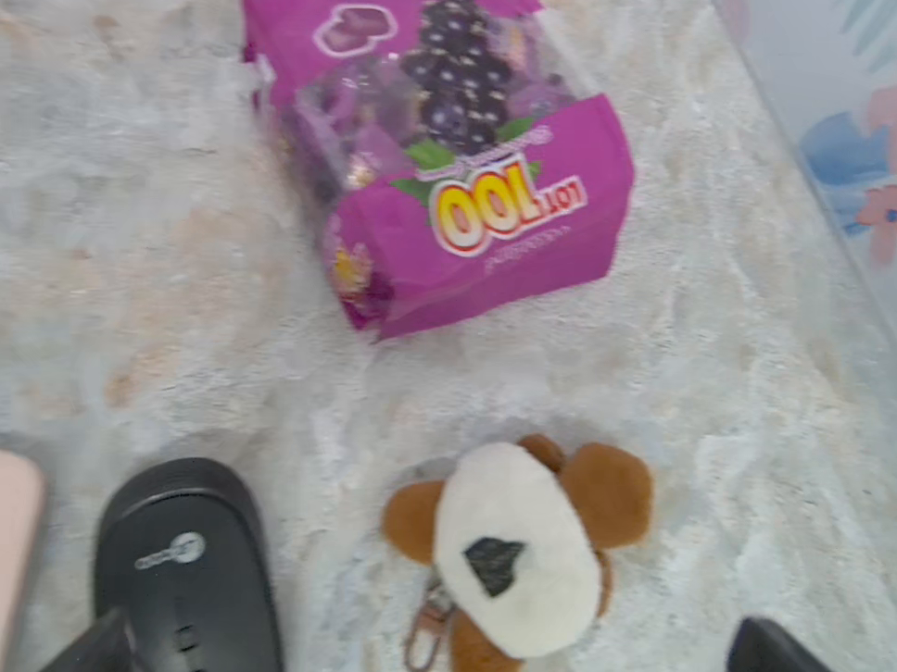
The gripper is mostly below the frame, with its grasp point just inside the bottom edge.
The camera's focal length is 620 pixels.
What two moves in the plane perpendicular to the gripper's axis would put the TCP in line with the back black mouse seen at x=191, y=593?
Left: 3.5 inches / down: 3.7 inches

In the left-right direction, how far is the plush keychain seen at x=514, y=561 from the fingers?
Right: 1.0 inches

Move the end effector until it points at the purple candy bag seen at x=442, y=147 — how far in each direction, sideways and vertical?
Left: 0.2 inches / up: 1.0 inches

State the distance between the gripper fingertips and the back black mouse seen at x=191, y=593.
Approximately 6.1 inches

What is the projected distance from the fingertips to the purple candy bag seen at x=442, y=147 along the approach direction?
Approximately 7.8 inches

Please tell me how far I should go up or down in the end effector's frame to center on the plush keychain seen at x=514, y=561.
Down: 3.9 inches

